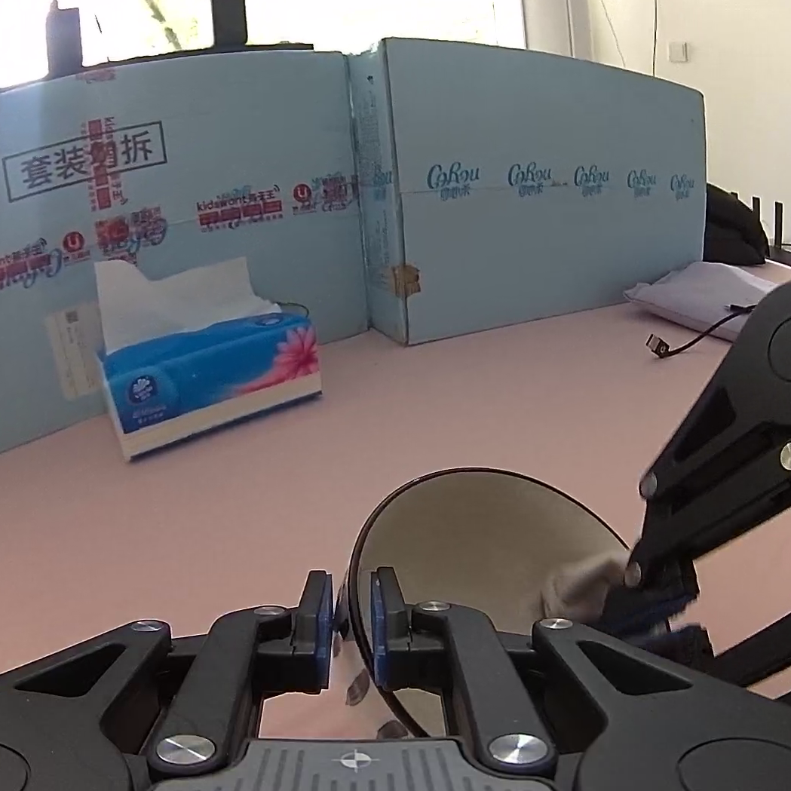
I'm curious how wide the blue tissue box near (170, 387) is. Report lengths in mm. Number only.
69
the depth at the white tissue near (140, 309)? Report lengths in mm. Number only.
376
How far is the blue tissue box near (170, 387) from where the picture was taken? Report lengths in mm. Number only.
353
